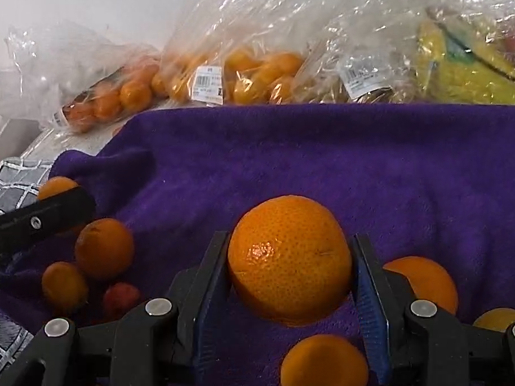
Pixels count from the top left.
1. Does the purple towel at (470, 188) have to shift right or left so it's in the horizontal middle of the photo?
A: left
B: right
A
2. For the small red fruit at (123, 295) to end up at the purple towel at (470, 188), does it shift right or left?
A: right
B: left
A
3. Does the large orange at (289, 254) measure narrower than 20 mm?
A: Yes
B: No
B
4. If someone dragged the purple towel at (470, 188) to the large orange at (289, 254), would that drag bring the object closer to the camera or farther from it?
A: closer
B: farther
A
